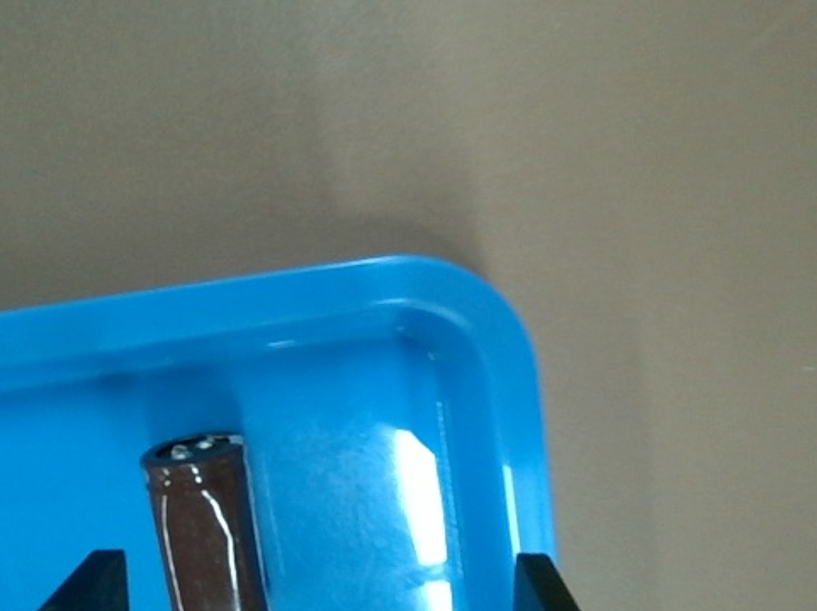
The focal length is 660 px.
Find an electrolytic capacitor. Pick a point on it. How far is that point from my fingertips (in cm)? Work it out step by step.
Where the fingertips would meet: pixel (320, 588), depth ≈ 16.4 cm
Electrolytic capacitor: pixel (209, 554), depth ≈ 18.1 cm
Ahead = object depth - fingertip depth = 18.1 - 16.4 = 1.7 cm
Right of the fingertips ≈ -3.2 cm
Down from the fingertips ≈ -0.3 cm
Straight-line distance = √(ahead² + right² + down²) = √(1.7² + (-3.2)² + (-0.3)²) = 3.6 cm
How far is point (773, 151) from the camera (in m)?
0.20
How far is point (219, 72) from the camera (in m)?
0.19
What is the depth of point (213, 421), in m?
0.20
